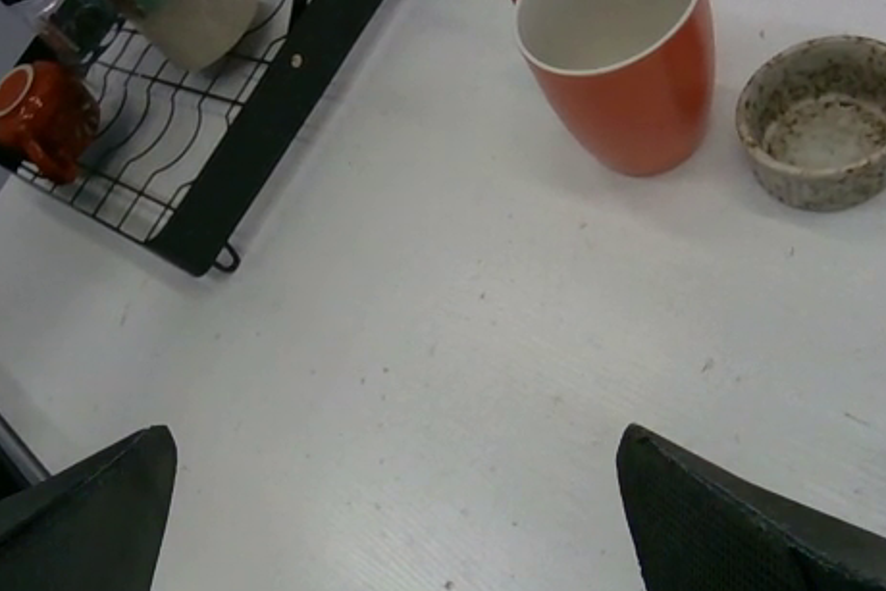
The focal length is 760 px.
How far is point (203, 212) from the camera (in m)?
0.477
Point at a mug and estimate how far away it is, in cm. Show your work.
Position in the image: (43, 112)
Edges: (0, 81), (87, 144)
Apparent size = √((87 - 0)² + (144 - 81)²) = 107 px
True size ≈ 8.2 cm
Distance from the camera = focal length × true size / apparent size = 760 × 8.2 / 107 = 58.2 cm
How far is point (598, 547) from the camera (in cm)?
33.9
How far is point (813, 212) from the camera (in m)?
0.348
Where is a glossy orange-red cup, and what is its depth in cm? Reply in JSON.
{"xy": [617, 16], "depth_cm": 35.9}
